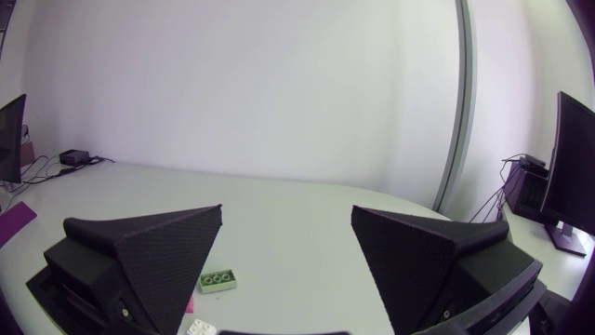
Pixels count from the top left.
The point at (x=404, y=269) has a depth from the camera of 62 mm.
The lime long brick at (x=216, y=280) lies at a distance from the point at (x=452, y=211) of about 1153 mm.
The distance from the camera to the point at (x=357, y=33) comes out to 644 mm.
Seen from the camera, the point at (x=378, y=208) lies at a depth of 616 mm.
The point at (x=404, y=269) lies at a distance from the point at (x=378, y=208) of about 616 mm.
